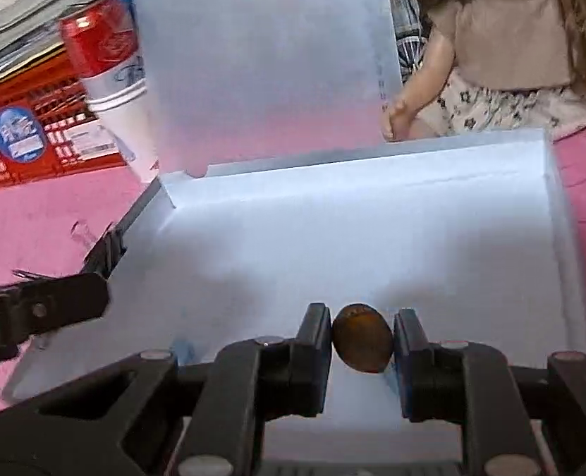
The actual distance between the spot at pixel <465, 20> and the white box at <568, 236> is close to 7.6 inches.
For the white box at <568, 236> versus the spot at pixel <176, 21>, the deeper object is the spot at pixel <176, 21>.
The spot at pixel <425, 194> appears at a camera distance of 13.5 inches.
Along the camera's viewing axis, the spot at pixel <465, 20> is 13.6 inches out.
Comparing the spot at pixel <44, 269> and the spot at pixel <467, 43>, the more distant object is the spot at pixel <44, 269>.
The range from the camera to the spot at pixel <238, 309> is 12.5 inches.
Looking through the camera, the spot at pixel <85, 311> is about 7.6 inches away.
